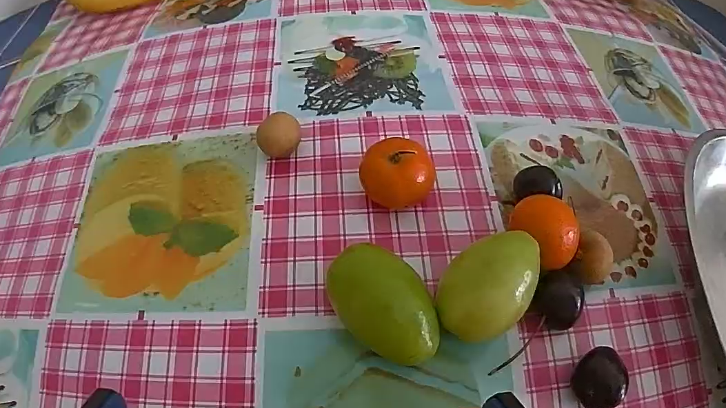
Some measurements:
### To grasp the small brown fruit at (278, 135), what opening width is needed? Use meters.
I'd say 0.026m.

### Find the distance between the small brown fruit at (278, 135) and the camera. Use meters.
Close to 0.225m.

